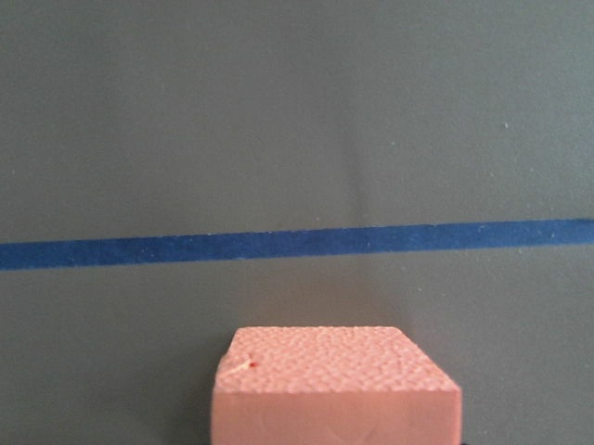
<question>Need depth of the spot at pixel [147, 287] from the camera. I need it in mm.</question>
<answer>158 millimetres.</answer>
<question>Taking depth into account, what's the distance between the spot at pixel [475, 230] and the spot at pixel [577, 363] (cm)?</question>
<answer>6.5 centimetres.</answer>
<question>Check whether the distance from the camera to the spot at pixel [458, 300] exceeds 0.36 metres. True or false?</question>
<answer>False.</answer>
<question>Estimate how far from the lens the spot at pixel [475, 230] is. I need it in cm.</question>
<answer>16.2 centimetres.</answer>
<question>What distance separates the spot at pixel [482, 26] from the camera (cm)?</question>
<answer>16.1 centimetres.</answer>
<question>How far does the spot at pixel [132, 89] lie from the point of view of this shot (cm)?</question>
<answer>15.7 centimetres.</answer>
